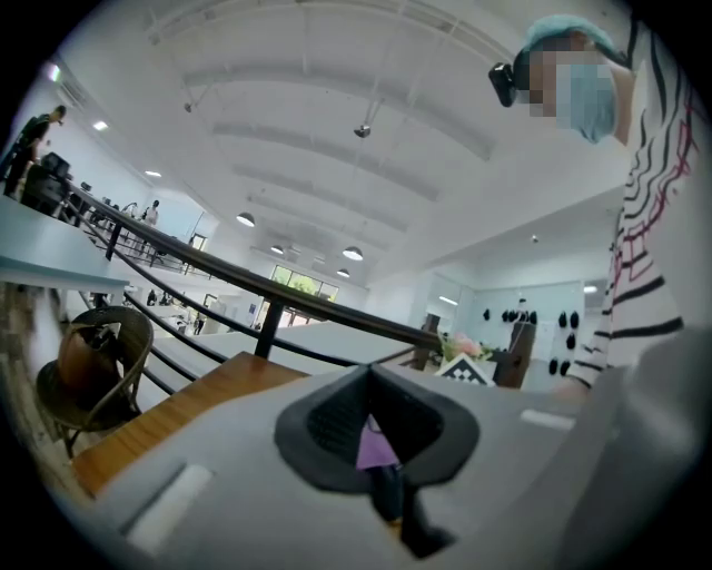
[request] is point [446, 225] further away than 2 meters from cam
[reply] Yep.
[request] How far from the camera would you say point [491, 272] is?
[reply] 3.96 meters.
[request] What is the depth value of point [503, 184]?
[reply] 1.78 meters.
